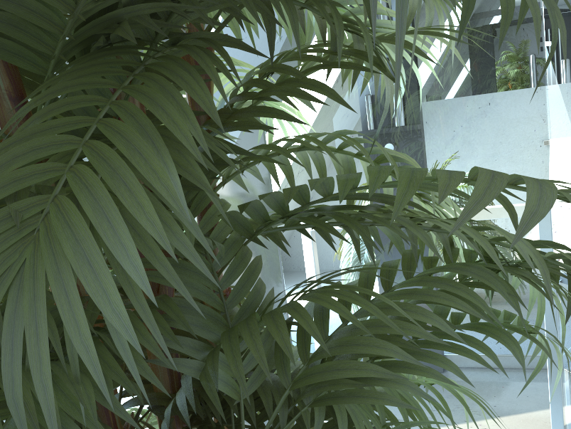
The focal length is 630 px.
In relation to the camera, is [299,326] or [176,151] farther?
[299,326]

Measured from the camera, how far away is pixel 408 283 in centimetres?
57

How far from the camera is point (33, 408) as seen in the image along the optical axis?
34cm

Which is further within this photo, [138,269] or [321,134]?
[321,134]

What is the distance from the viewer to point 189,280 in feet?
1.77

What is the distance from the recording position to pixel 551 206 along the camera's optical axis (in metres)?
0.32

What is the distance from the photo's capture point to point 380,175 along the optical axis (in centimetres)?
40

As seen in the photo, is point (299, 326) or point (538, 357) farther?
point (538, 357)

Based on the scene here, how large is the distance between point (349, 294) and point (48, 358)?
23cm

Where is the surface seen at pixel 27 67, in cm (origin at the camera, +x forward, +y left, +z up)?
(47, 19, 11)

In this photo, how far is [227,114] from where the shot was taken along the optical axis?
611mm

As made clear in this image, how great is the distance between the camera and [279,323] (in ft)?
1.46

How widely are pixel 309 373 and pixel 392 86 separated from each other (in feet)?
0.92

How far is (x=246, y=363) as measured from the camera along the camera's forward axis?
0.56 m

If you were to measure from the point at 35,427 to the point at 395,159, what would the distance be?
46 centimetres

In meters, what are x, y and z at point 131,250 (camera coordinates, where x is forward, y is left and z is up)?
(0.33, 0.08, -0.02)

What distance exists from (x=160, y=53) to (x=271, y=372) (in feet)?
1.14

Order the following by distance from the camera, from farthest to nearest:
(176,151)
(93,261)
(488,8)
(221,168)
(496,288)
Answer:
(488,8), (221,168), (496,288), (176,151), (93,261)

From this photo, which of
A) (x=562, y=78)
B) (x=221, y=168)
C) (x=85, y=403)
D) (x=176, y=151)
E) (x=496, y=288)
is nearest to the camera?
(x=85, y=403)

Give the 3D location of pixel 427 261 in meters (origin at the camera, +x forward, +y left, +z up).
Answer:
(0.62, -0.14, -0.05)

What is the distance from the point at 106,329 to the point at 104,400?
0.26 feet

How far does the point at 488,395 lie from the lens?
1.69m
